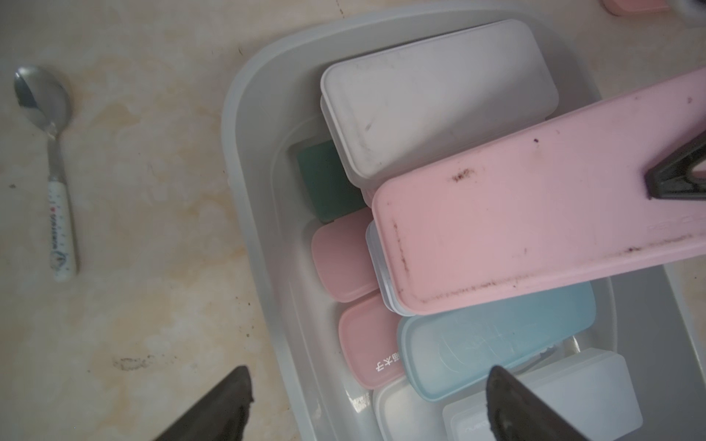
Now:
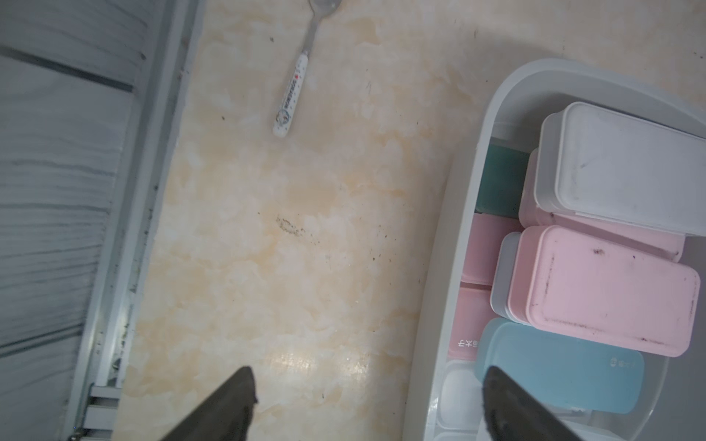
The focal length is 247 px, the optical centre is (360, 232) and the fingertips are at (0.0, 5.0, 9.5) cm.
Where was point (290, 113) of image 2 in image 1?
[64, 250]
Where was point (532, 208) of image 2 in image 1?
[365, 190]
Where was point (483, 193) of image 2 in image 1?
[321, 201]
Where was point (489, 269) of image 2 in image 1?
[368, 271]
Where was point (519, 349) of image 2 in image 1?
[450, 333]
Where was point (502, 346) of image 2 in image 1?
[420, 346]
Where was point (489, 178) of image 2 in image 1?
[325, 180]
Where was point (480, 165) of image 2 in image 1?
[248, 197]
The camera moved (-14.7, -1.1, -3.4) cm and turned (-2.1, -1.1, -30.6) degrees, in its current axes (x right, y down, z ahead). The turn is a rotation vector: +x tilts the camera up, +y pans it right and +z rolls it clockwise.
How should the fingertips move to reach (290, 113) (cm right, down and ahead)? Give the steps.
Same point in image 1: (64, 250)
Lens distortion: small
With the camera's turn undone = (64, 250) rotated by (2.1, 1.1, 30.6) degrees = (106, 91)
Shift in x = 106 − 290 = -184 px
Pixels from centre = 106 − 360 = -254 px
Depth = (focal length × move right − pixels from centre × move ahead) ÷ shift = (247 × (-14.7) − (-254) × (-3.4)) ÷ (-184) = (-3630.9 − 863.6) ÷ (-184) = -4494.5 ÷ (-184) = 24.4 cm
Right of the camera ≈ -7.0 cm
Down from the camera ≈ -11.1 cm
Offset = (right, down, depth) − fingertips = (-7.0, -11.1, 24.4) − (0.0, 5.0, 9.5) = (-7.0, -16.1, 14.9) cm
Would closing now pinch that exact spot? no
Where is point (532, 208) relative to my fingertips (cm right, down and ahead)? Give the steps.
Same point in image 1: (365, 190)
Lens distortion: small
With the camera's turn undone = (365, 190) rotated by (2.1, 1.1, 30.6) degrees = (393, 191)
Shift in x = 393 − 532 = -139 px
Pixels from centre = 393 − 360 = 33 px
Depth = (focal length × move right − pixels from centre × move ahead) ÷ shift = (247 × (-14.7) − 33 × (-3.4)) ÷ (-139) = (-3630.9 − (-112.2)) ÷ (-139) = -3518.7 ÷ (-139) = 25.3 cm
Right of the camera ≈ 17.5 cm
Down from the camera ≈ -2.3 cm
Offset = (right, down, depth) − fingertips = (17.5, -2.3, 25.3) − (0.0, 5.0, 9.5) = (17.5, -7.3, 15.8) cm
Would closing now pinch that exact spot? no
